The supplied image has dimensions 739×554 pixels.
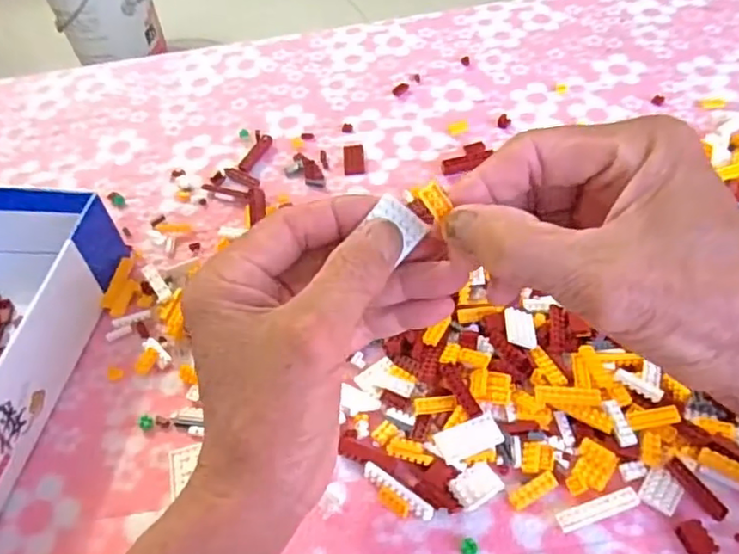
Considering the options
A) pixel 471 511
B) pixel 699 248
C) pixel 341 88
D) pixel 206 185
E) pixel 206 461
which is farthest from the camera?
pixel 341 88

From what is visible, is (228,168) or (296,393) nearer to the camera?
(296,393)

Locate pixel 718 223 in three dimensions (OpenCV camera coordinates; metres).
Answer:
(0.115, -0.018, 0.202)

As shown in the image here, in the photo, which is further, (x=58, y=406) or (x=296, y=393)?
(x=58, y=406)

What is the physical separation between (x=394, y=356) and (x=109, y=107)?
0.393 m

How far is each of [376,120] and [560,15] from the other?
23.3cm

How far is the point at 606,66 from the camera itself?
1.765 ft

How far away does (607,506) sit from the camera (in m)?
0.288

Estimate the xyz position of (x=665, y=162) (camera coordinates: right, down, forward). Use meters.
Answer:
(0.100, -0.039, 0.207)

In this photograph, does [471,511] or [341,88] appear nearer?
[471,511]

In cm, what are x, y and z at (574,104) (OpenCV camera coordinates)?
(17.0, -14.3, 50.8)

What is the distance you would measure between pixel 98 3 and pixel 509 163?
195.4cm

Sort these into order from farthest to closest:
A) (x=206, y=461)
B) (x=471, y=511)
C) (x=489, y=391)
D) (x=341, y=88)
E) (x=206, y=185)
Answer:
(x=341, y=88) → (x=206, y=185) → (x=489, y=391) → (x=471, y=511) → (x=206, y=461)

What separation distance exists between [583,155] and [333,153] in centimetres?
29.5

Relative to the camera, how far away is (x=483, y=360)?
335 mm

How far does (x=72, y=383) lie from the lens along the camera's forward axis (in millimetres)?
366

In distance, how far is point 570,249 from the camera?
20.4cm

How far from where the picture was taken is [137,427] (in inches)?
13.54

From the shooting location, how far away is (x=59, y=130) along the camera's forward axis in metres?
0.552

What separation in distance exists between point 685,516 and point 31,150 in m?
0.556

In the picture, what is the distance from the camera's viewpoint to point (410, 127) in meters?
0.508

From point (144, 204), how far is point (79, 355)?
0.478 feet

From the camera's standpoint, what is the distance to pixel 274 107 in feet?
1.791
